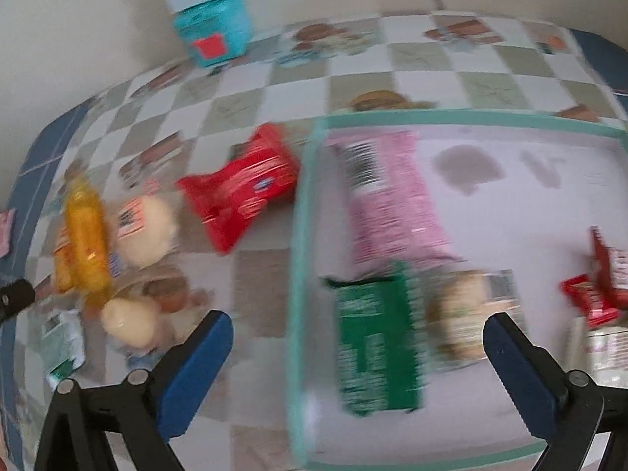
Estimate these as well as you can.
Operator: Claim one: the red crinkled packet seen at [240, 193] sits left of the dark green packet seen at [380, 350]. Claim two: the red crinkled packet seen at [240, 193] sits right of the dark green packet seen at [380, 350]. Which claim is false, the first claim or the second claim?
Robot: the second claim
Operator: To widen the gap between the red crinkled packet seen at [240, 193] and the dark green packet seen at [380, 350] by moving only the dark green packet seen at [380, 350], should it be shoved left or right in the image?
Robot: right
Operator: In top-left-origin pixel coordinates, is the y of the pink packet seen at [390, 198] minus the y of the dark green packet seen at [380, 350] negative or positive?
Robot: negative
